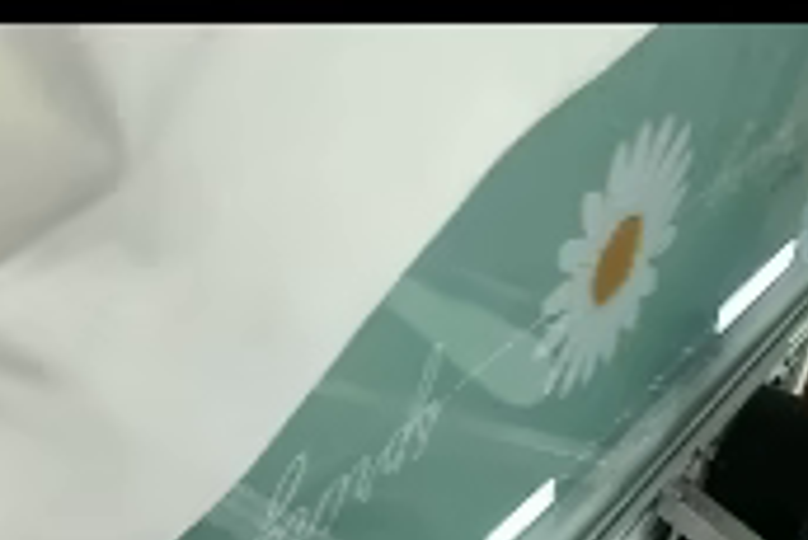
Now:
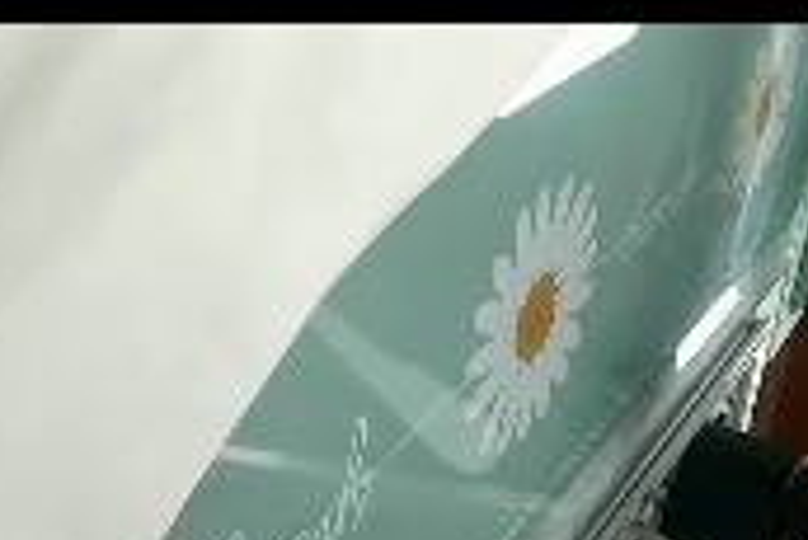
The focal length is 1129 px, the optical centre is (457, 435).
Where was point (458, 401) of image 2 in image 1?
[529, 337]
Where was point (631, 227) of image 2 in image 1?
[722, 173]
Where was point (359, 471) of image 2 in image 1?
[427, 399]
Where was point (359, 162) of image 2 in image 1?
[468, 74]
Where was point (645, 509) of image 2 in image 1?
[693, 466]
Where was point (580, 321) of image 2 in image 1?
[657, 267]
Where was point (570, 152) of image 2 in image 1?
[675, 88]
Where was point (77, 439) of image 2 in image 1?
[151, 343]
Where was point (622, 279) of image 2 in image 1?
[704, 228]
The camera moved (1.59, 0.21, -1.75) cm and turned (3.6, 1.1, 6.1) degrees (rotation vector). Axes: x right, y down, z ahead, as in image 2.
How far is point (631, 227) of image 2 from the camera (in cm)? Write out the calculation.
Same point in image 1: (722, 173)
Lens distortion: small
With the camera's turn undone = (722, 173) rotated by (-3.6, -1.1, -6.1) degrees = (671, 223)
Parallax in x = 671 - 631 = 40 px
Pixels from centre = 671 - 457 = 214 px
Depth = (focal length * move right - pixels from centre * move ahead) / parallax = (1129 * 1.59 - 214 * (-1.75)) / 40 = (1795.11 - (-374.5)) / 40 = 2169.61 / 40 = 54.2 cm
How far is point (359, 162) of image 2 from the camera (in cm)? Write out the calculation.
Same point in image 1: (468, 74)
Lens distortion: small
With the camera's turn undone = (468, 74) rotated by (-3.6, -1.1, -6.1) degrees = (412, 153)
Parallax in x = 412 - 359 = 53 px
Pixels from centre = 412 - 457 = -45 px
Depth = (focal length * move right - pixels from centre * move ahead) / parallax = (1129 * 1.59 - (-45) * (-1.75)) / 53 = (1795.11 - 78.75) / 53 = 1716.36 / 53 = 32.4 cm
